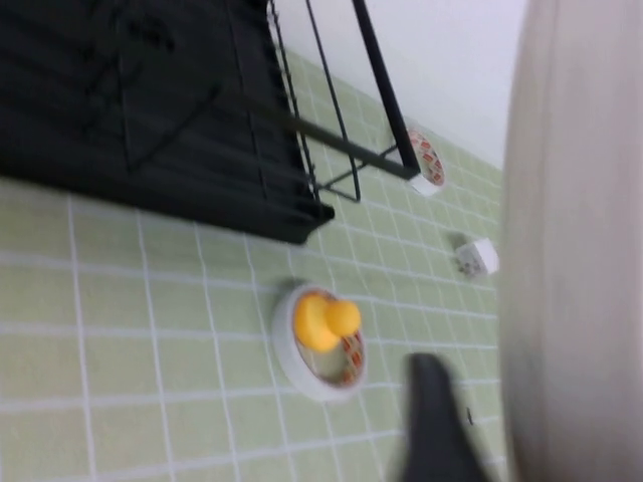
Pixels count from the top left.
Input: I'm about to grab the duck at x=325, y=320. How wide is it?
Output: Roughly 5.0 centimetres
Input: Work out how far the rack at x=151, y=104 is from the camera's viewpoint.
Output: Roughly 47.5 centimetres
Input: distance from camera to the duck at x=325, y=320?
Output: Roughly 46.7 centimetres
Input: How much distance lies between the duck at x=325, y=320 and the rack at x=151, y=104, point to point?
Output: Roughly 21.6 centimetres
